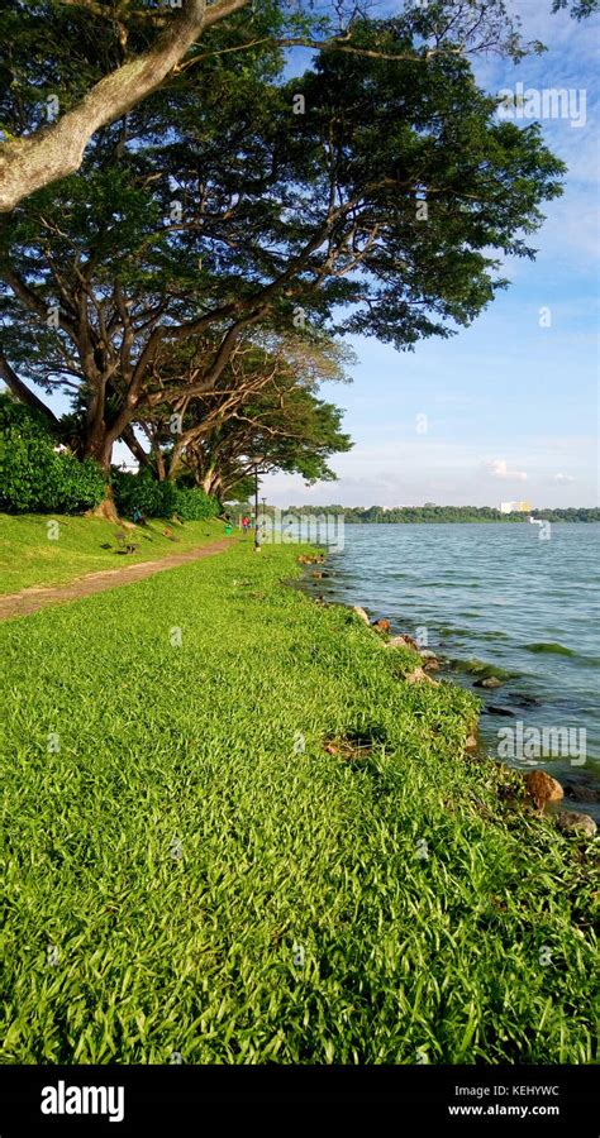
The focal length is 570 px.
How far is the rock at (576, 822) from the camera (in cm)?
402.3
